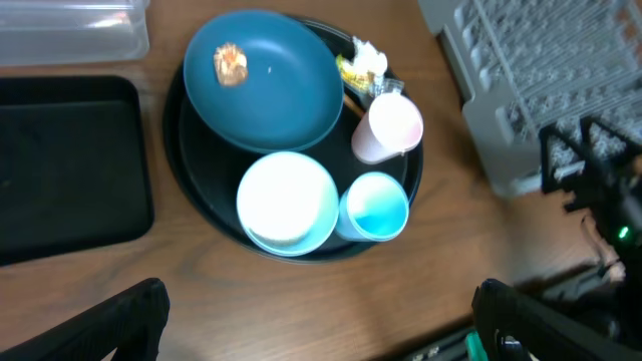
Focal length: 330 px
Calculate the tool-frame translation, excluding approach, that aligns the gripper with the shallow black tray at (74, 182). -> 0.269 m to the left, 0.082 m down
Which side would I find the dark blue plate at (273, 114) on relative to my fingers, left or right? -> left
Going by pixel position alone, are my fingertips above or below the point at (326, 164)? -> below
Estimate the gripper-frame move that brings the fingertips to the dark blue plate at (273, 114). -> 0.069 m to the left, 0.043 m down, 0.369 m forward
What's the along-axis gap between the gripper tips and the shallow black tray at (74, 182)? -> 0.241 m
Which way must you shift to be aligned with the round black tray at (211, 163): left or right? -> left
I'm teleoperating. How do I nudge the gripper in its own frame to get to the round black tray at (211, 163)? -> 0.139 m to the left, 0.086 m down, 0.299 m forward
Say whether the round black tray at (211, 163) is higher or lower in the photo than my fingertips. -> higher
